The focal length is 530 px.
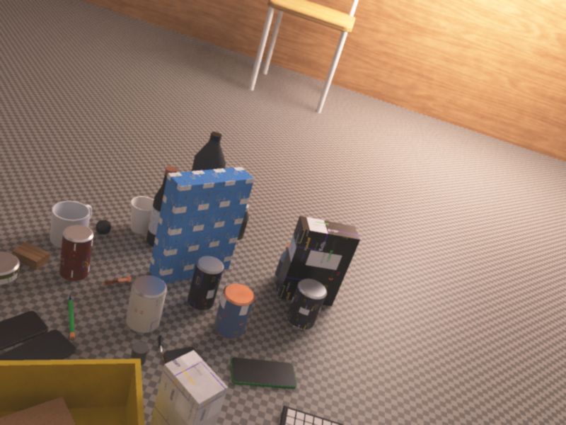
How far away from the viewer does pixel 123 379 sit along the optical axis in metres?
0.96

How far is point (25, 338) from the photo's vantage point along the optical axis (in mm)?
1059

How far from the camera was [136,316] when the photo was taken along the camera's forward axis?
3.738ft

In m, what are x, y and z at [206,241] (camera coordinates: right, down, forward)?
(-0.193, 0.072, 1.327)

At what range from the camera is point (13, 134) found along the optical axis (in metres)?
1.73

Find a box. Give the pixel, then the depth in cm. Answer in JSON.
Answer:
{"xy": [318, 256], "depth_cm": 134.0}

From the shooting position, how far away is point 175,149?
77.56 inches

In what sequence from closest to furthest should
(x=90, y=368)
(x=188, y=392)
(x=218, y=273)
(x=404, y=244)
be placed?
(x=188, y=392) → (x=90, y=368) → (x=218, y=273) → (x=404, y=244)

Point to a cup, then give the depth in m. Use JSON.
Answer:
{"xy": [141, 215], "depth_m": 1.429}

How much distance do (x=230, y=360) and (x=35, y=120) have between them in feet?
4.01

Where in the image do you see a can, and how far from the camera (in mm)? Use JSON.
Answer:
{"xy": [205, 282], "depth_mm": 1231}

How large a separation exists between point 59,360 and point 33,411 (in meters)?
0.09

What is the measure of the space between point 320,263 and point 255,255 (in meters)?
0.26

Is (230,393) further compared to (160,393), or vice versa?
(230,393)

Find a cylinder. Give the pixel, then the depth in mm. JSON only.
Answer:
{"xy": [139, 351], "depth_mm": 1073}

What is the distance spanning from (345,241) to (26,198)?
0.89 metres

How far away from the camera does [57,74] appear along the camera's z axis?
226.8cm

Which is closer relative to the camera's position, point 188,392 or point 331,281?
point 188,392

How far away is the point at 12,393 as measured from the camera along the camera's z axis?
0.90 meters

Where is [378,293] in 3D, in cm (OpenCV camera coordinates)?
(27.9, 23.8, 154.8)

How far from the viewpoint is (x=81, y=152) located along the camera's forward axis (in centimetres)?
176.0
